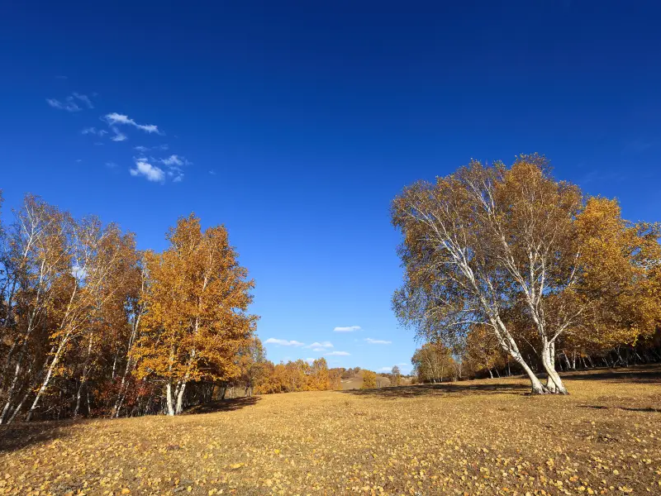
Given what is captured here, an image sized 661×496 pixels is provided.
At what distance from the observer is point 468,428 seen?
13.6 meters

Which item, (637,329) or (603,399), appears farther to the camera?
(637,329)

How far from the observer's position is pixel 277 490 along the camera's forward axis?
8214 millimetres

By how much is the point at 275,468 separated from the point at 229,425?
27.6 feet

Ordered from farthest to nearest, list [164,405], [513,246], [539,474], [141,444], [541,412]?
[164,405]
[513,246]
[541,412]
[141,444]
[539,474]

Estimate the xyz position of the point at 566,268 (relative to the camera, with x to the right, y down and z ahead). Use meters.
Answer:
(18.75, 1.61, 25.88)

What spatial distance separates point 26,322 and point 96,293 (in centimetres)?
435

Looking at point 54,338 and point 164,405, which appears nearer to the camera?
point 54,338

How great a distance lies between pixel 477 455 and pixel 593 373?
5023 centimetres

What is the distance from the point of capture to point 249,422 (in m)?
18.0

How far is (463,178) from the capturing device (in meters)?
27.8

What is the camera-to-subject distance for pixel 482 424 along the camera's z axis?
14.3 metres

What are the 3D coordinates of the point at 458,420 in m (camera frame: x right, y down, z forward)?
(6.21, 8.31, 15.74)

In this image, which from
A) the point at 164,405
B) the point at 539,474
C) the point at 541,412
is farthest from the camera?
the point at 164,405

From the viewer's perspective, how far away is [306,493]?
26.5 feet

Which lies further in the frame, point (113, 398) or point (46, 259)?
point (113, 398)

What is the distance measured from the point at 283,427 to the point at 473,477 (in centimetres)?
993

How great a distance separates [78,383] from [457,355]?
32.0 meters

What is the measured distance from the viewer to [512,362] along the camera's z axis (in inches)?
3033

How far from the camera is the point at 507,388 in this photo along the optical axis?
98.6 feet

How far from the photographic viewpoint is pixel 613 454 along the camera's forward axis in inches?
363

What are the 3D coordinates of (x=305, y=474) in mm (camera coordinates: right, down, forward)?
(-706, 6408, 9228)

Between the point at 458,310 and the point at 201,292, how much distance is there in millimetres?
18892
